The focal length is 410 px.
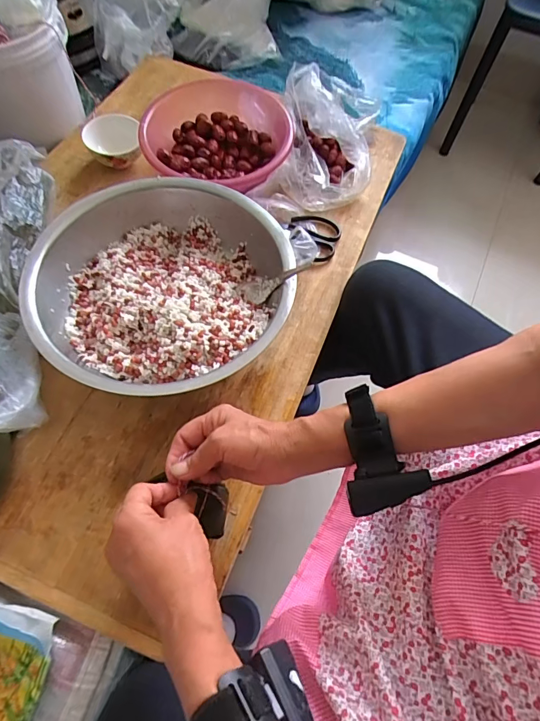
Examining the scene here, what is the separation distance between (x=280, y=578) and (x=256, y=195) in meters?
0.828

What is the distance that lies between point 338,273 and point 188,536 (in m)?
0.429

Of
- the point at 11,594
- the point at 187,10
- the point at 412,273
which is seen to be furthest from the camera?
the point at 187,10

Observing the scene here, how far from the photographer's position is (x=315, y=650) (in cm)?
34.4

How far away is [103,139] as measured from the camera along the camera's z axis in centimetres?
64.9

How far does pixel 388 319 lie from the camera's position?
1.594 ft

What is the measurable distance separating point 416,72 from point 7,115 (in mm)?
818

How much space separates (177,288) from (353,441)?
11.88 inches

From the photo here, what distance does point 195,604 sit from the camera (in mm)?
283

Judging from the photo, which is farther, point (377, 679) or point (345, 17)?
point (345, 17)

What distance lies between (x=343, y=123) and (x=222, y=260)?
302mm

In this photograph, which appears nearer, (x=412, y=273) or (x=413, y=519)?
(x=413, y=519)

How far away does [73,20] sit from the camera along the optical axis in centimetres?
72.7

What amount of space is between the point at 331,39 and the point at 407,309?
77.1cm

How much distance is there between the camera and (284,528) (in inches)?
38.84

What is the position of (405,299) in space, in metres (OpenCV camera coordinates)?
(0.163, -0.073, 0.494)

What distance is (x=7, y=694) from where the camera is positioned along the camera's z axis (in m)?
0.389

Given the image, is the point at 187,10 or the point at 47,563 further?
the point at 187,10

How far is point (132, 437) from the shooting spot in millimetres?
489

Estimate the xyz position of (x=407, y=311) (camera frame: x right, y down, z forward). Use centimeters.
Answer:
(16.2, -5.8, 48.6)

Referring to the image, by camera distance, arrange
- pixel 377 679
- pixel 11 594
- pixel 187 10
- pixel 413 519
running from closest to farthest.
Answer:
pixel 377 679 < pixel 413 519 < pixel 11 594 < pixel 187 10

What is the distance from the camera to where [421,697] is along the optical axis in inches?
11.96

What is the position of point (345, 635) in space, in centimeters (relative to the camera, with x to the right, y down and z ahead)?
(6.1, 22.3, 33.4)
